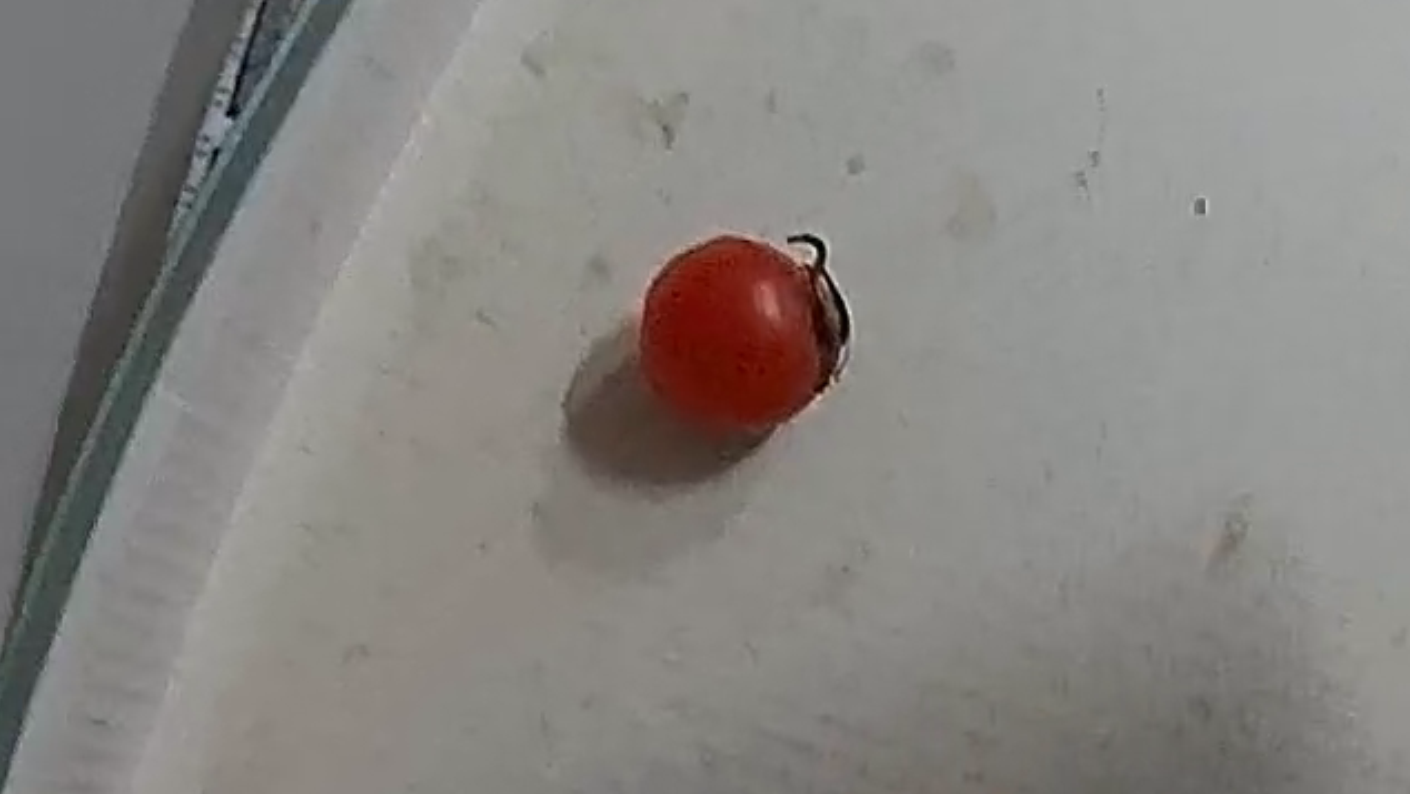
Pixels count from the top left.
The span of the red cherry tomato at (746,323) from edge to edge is 2.2 cm.
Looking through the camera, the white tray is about 16.8 cm away.
